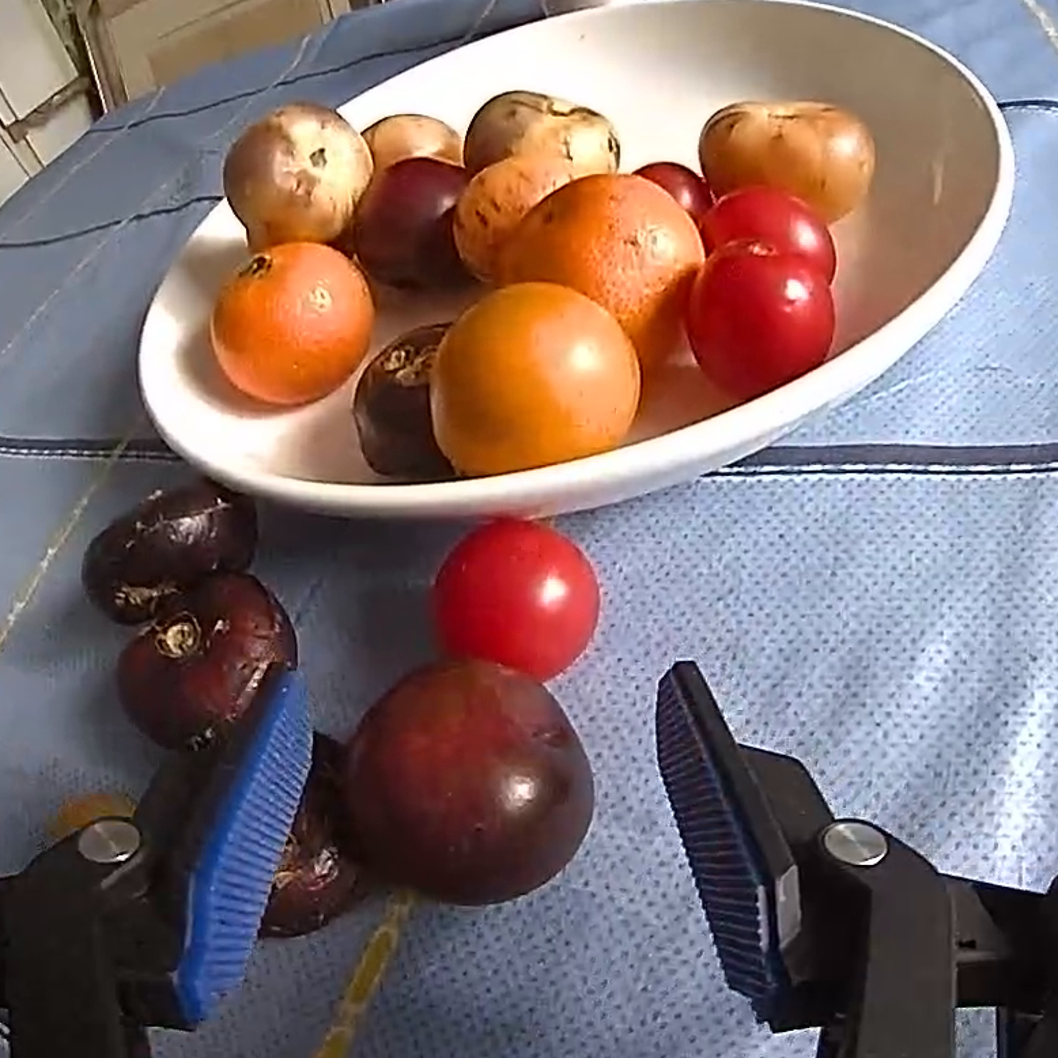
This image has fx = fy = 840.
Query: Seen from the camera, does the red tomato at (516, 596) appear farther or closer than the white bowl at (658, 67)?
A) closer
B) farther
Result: A) closer
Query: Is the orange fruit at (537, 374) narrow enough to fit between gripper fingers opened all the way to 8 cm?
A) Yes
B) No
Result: A) Yes
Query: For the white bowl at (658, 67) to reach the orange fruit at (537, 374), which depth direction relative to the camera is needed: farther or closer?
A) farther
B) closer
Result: B) closer
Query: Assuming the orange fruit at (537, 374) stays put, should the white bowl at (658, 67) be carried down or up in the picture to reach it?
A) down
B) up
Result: A) down
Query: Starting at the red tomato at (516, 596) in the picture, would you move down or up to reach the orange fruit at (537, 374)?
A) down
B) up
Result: B) up
